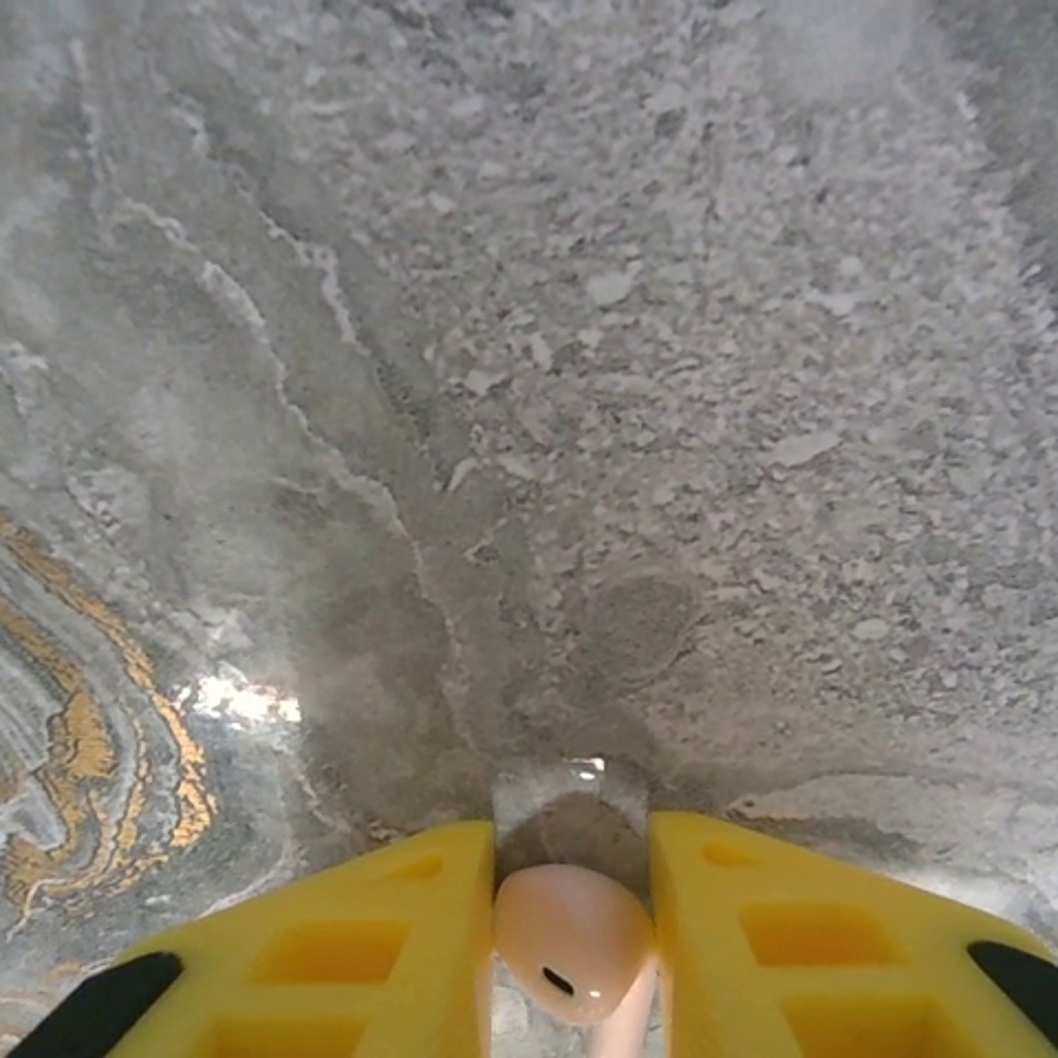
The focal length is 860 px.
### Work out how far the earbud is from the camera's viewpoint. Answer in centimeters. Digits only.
8.7

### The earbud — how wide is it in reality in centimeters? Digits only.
1.7

